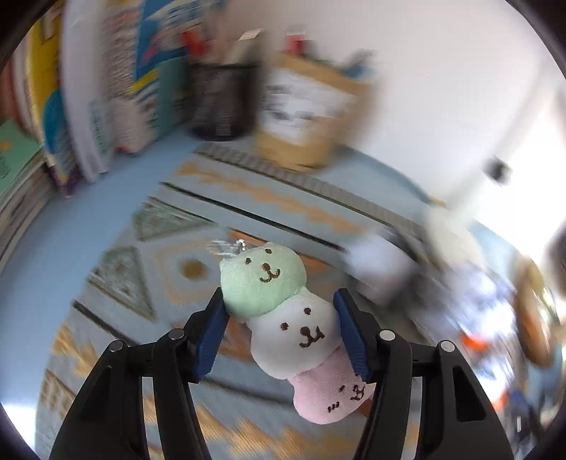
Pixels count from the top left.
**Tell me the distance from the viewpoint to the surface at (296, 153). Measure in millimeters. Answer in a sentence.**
Along the camera's viewing axis, the surface at (296, 153) is 217 millimeters out.

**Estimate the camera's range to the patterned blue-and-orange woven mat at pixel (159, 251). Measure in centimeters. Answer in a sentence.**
In this image, the depth of the patterned blue-and-orange woven mat at pixel (159, 251) is roughly 14.0 centimeters.

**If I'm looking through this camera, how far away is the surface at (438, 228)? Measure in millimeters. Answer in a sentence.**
In camera coordinates, the surface at (438, 228) has a depth of 233 millimeters.

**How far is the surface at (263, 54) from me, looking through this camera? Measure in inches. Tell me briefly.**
The surface at (263, 54) is at a depth of 7.2 inches.

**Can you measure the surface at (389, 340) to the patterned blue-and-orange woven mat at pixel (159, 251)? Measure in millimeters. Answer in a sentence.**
The distance of the surface at (389, 340) from the patterned blue-and-orange woven mat at pixel (159, 251) is about 151 millimeters.

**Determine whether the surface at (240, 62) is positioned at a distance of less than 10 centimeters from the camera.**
no

